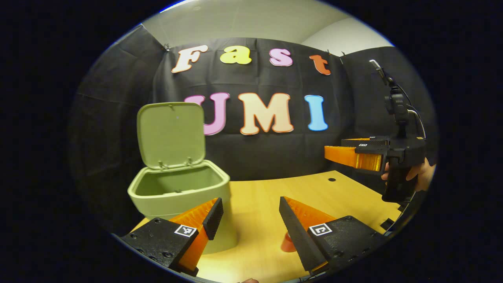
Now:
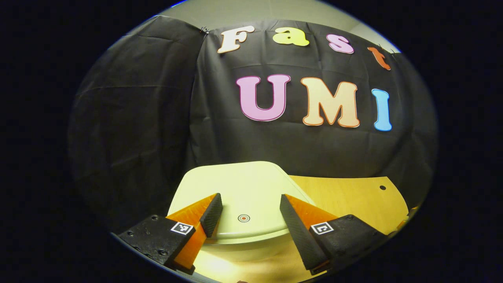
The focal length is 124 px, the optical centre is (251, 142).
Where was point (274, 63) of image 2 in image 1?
[216, 82]
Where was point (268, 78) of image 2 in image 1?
[211, 97]
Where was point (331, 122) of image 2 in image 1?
[265, 129]
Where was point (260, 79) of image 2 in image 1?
[204, 97]
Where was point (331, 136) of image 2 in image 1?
[268, 142]
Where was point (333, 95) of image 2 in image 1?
[267, 106]
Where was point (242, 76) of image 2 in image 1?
[189, 96]
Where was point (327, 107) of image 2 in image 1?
[261, 117]
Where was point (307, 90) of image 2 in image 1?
[243, 105]
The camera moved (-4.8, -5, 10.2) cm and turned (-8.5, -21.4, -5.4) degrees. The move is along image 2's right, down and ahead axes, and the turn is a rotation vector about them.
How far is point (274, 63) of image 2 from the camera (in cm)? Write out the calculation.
In image 1: (216, 82)
Lens distortion: too large to triangulate
Estimated depth ≈ 56.0 cm
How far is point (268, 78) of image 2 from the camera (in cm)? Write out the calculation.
In image 1: (211, 97)
Lens distortion: too large to triangulate
Estimated depth ≈ 59.0 cm
